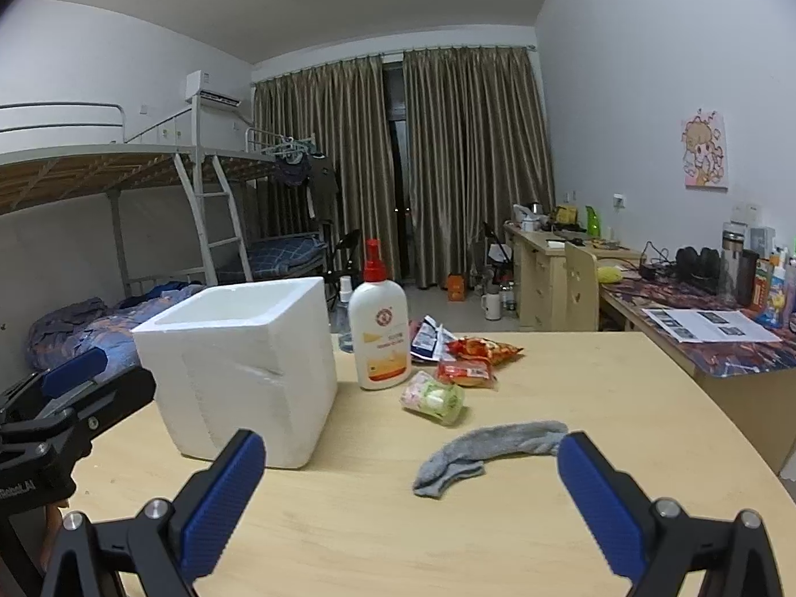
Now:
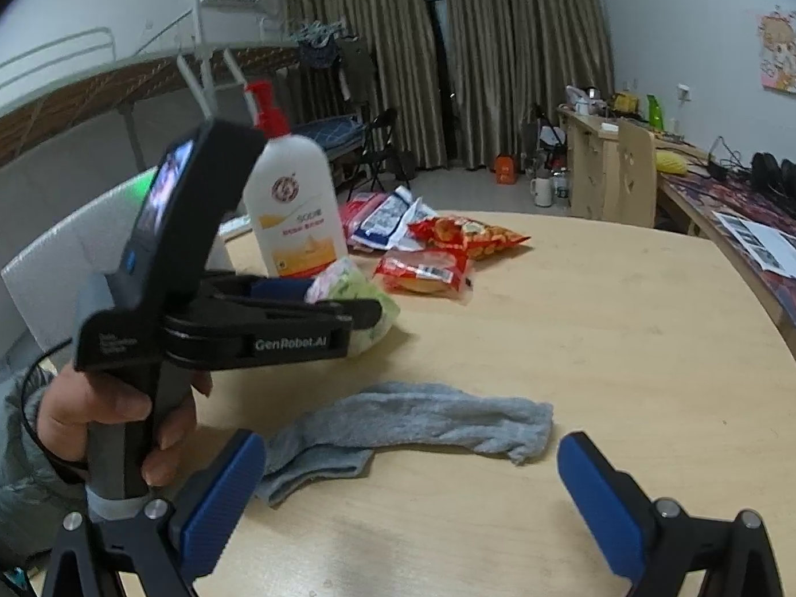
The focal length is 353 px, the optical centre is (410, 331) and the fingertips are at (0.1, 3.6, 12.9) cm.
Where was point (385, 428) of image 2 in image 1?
[490, 446]
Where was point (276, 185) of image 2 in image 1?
[379, 314]
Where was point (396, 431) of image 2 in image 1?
[496, 447]
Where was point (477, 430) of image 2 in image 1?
[535, 440]
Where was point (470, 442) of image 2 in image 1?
[532, 447]
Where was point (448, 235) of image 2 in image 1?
[473, 350]
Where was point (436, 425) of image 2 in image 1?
[517, 439]
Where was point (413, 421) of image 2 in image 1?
[505, 439]
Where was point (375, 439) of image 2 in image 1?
[485, 453]
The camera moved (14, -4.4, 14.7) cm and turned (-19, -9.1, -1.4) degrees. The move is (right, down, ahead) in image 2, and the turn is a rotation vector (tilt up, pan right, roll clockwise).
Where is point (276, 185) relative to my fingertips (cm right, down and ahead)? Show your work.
Same point in image 1: (379, 314)
Lens distortion: too large to triangulate
Depth by eye: about 25.6 cm
Right of the camera: about -10.9 cm
Down from the camera: about -11.9 cm
From the fingertips = (right, down, depth) - fingertips = (-10.9, -11.9, 25.6) - (0.1, 3.6, 12.9) = (-11.0, -15.5, 12.7) cm
If I closed now, would that point be between the fingertips? no
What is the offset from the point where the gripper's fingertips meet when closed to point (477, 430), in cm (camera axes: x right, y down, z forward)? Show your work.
Same point in image 1: (535, 440)
Lens distortion: too large to triangulate
Depth by eye: about 16.5 cm
Right of the camera: about 3.3 cm
Down from the camera: about 4.8 cm
From the fingertips = (right, down, depth) - fingertips = (3.3, 4.8, 16.5) - (0.1, 3.6, 12.9) = (3.2, 1.2, 3.6) cm
If I closed now, would that point be between the fingertips? no
